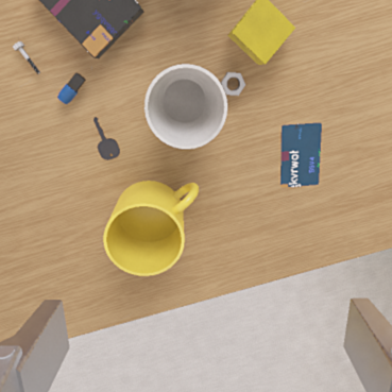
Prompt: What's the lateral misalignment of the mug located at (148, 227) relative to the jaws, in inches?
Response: 3.1 inches to the left.

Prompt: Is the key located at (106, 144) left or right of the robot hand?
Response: Easy: left.

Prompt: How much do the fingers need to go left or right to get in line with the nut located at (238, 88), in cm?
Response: About 4.1 centimetres to the right, I think.

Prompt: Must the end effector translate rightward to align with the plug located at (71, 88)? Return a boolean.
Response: false

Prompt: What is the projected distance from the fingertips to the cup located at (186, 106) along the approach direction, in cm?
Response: The cup located at (186, 106) is 34.5 centimetres ahead.

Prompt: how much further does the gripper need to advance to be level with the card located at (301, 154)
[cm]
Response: Approx. 35.9 centimetres.

